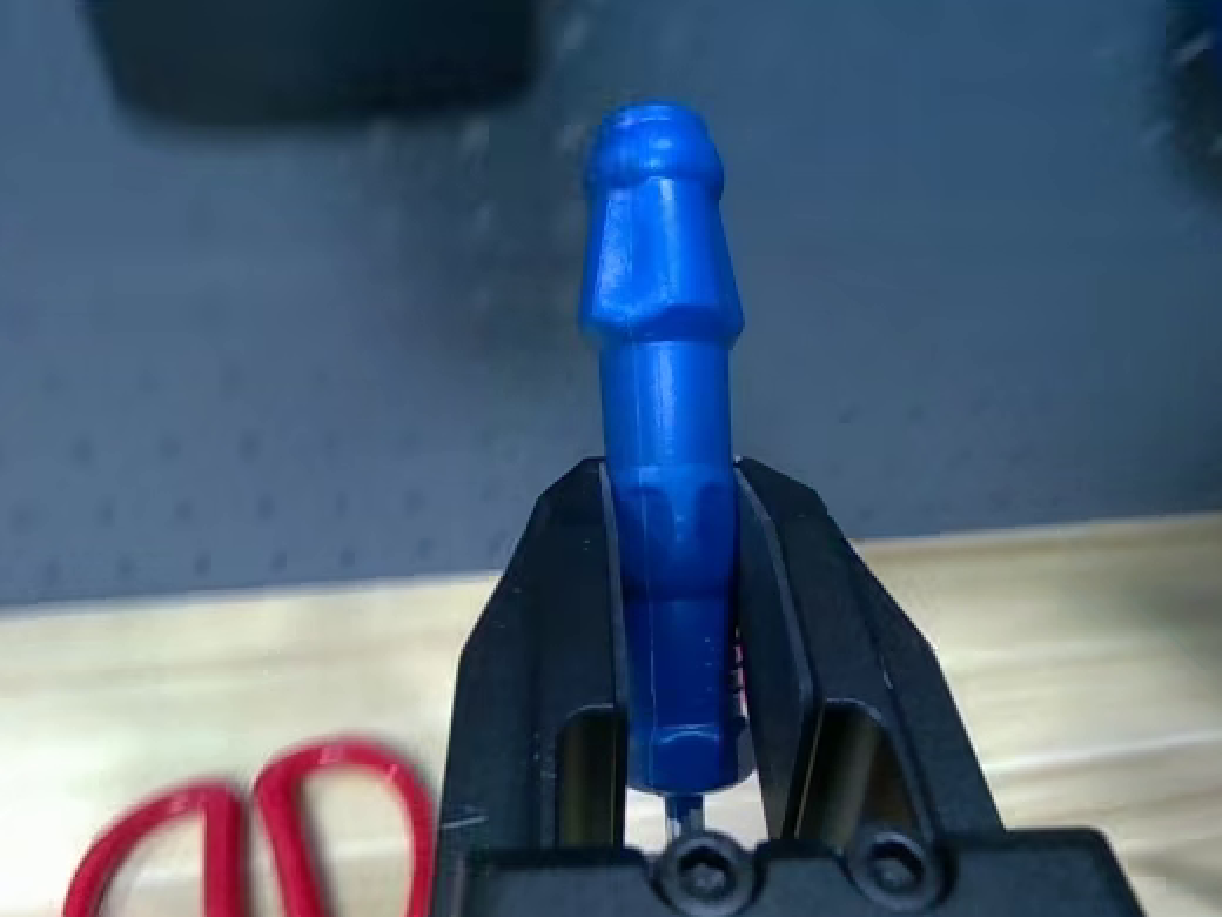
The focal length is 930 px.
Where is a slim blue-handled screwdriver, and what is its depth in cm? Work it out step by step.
Position in the image: (663, 316)
Edges: (639, 107), (712, 790)
Apparent size = √((712 − 639)² + (790 − 107)²) = 687 px
Physical size ≈ 9.0 cm
Depth = focal length × physical size / apparent size = 930 × 9.0 / 687 = 12.2 cm
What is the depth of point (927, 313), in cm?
29.0
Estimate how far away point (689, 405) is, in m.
0.118
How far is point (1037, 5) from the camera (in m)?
0.230
